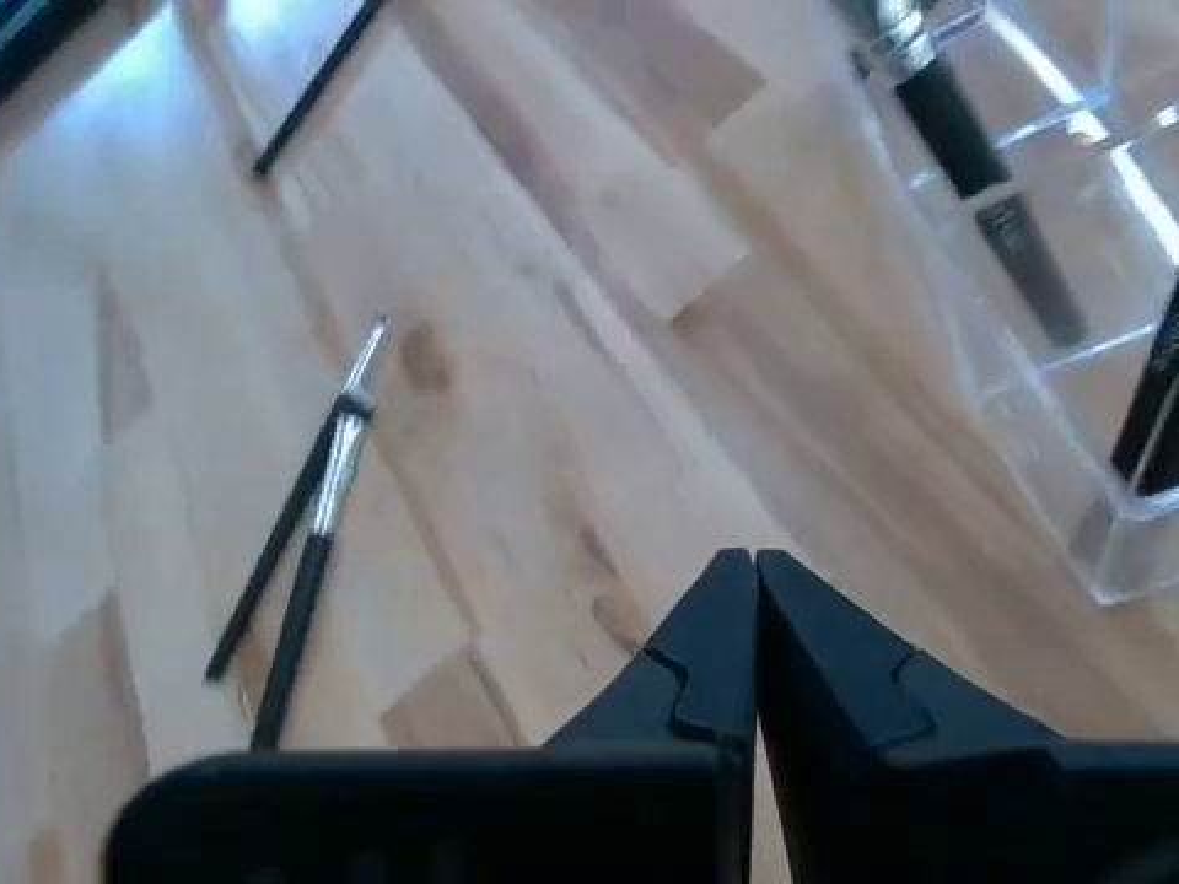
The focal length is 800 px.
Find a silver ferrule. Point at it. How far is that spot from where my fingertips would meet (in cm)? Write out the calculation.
Where the fingertips would meet: pixel (765, 579), depth ≈ 10.9 cm
Silver ferrule: pixel (347, 440), depth ≈ 28.1 cm
Forward = object depth - fingertip depth = 28.1 - 10.9 = 17.2 cm
Right of the fingertips ≈ -13.1 cm
Down from the fingertips ≈ -1.9 cm
Total distance = √(forward² + right² + down²) = √(17.2² + (-13.1)² + (-1.9)²) = 21.7 cm
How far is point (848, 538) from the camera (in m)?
0.202
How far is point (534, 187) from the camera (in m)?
0.293
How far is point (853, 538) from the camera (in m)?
0.202
